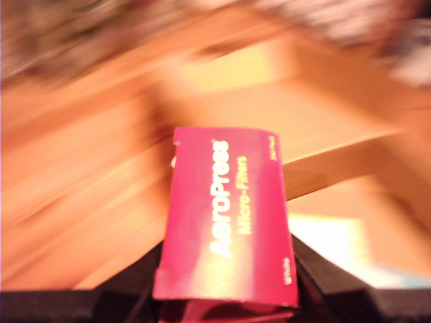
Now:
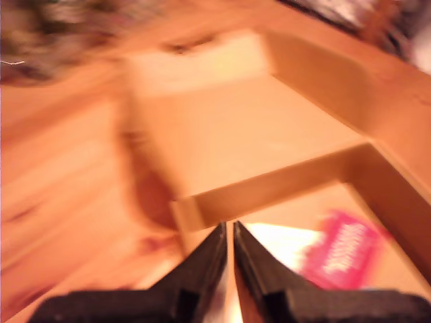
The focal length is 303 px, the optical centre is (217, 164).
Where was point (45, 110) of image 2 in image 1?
[67, 107]
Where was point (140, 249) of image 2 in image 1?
hidden
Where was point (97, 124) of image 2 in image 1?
[121, 121]
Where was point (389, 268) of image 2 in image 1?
[418, 250]
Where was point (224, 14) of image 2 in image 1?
[231, 27]
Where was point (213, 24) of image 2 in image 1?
[223, 36]
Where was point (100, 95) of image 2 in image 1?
[121, 95]
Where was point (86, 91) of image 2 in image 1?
[107, 91]
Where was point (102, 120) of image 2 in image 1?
[126, 117]
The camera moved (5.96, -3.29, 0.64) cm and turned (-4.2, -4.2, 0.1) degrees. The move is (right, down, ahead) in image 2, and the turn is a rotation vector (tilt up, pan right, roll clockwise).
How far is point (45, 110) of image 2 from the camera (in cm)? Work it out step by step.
Same point in image 1: (67, 107)
Lens distortion: small
Corrected for the turn = (67, 107) rotated by (4.2, 4.2, -0.1) degrees = (91, 86)
Disparity in x = 91 − 45 = 46 px
Pixels from centre = 91 − 217 = -126 px
Depth = (focal length × move right − pixels from centre × move ahead) / disparity = (303 × 5.96 − (-126) × 0.64) / 46 = (1805.88 − (-80.64)) / 46 = 1886.52 / 46 = 41.0 cm
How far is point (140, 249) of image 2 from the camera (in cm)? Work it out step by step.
Same point in image 1: hidden, so can't triangulate
Depth ≈ 28.8 cm
